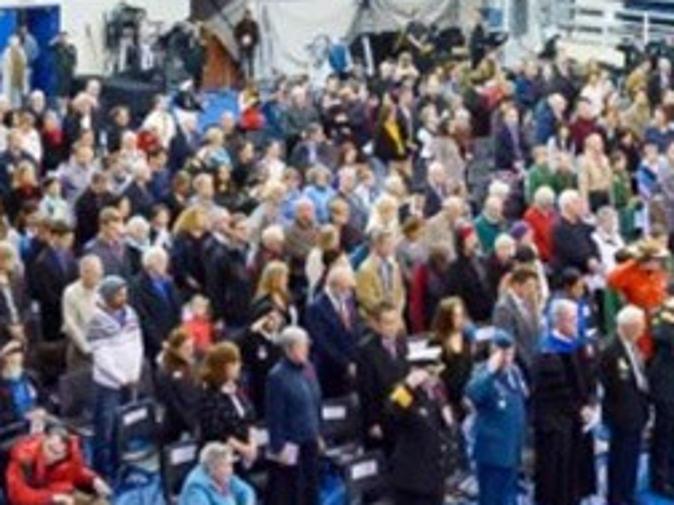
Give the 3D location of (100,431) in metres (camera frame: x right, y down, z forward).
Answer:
(-1.59, 1.21, 12.61)

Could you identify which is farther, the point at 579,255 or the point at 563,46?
the point at 563,46

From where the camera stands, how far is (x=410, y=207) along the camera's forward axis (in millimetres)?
16585

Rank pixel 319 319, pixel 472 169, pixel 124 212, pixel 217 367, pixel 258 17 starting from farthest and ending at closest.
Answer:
pixel 258 17, pixel 472 169, pixel 124 212, pixel 319 319, pixel 217 367

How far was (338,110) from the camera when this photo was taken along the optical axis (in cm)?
2425

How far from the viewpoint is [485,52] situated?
34.7 meters

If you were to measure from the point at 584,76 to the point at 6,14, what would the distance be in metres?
10.1

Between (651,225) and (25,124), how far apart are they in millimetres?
6962

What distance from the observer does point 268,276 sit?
13376 mm

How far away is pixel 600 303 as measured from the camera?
15799mm

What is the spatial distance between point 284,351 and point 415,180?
9880 millimetres

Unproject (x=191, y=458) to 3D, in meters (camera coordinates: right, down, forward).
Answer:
(-0.91, 1.28, 11.64)

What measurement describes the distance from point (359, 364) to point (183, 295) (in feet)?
8.92

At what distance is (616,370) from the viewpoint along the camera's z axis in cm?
1248

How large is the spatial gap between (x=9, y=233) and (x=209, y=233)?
2.20m

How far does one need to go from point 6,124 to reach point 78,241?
14.0 ft

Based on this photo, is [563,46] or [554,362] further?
[563,46]

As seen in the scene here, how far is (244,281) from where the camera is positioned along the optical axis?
14.8m

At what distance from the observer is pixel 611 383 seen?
12.5m

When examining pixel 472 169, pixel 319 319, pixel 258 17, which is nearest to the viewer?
pixel 319 319

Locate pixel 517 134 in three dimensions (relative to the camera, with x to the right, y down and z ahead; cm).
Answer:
(217, -142, 2269)

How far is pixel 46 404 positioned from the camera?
13.0 m

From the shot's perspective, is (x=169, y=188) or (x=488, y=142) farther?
(x=488, y=142)
